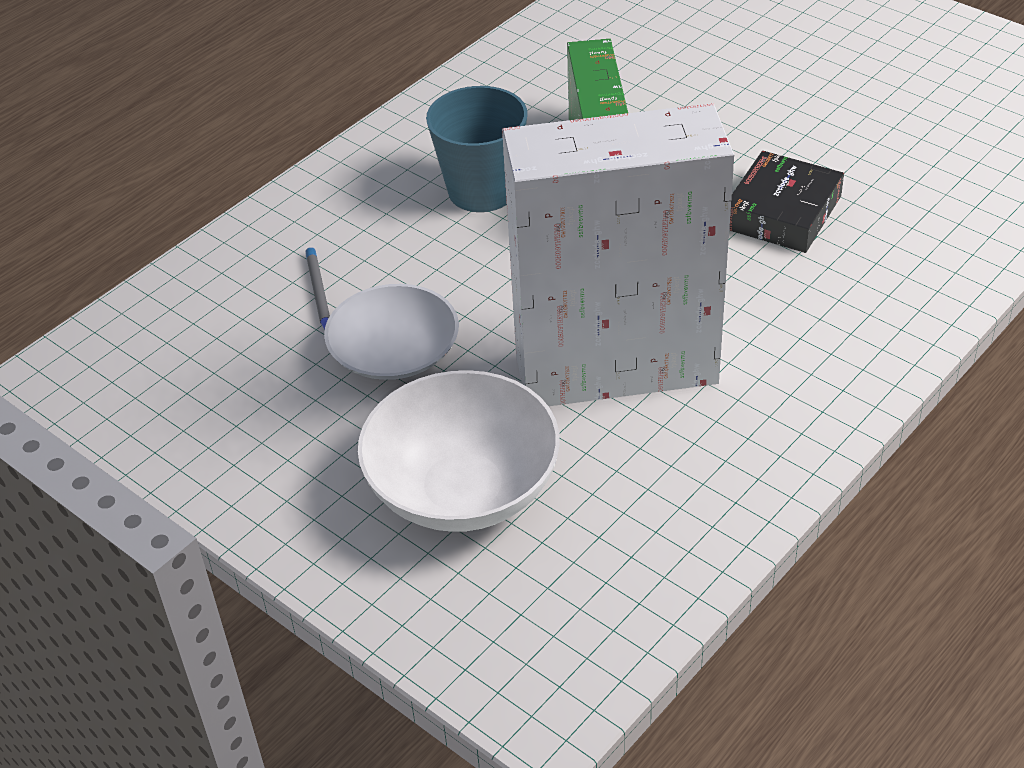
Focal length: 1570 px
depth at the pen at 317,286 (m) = 1.32
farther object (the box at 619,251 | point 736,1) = point 736,1
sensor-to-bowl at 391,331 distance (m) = 1.28
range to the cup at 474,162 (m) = 1.34
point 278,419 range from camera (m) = 1.23
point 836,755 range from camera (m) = 2.04
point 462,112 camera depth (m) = 1.40
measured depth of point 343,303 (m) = 1.28
